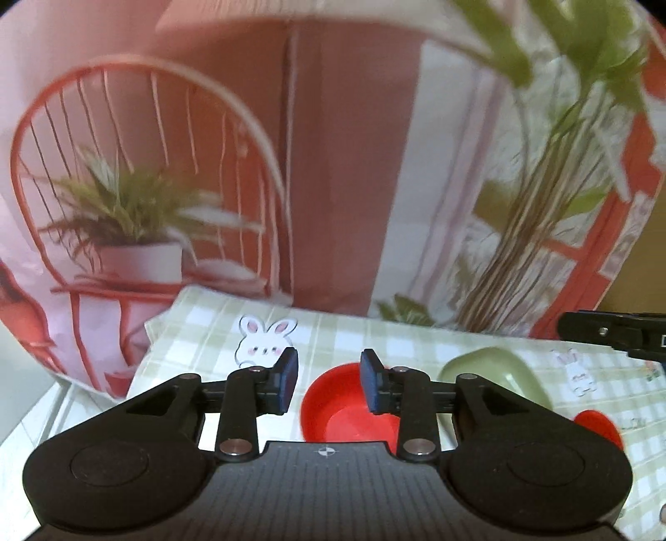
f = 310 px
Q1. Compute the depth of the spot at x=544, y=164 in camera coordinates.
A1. roughly 25.7 cm

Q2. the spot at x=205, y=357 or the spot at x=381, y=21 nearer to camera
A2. the spot at x=381, y=21

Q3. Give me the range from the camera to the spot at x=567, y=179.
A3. roughly 26.1 cm

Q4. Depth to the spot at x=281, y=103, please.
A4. roughly 24.0 cm

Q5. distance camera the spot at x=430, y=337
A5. roughly 39.9 cm

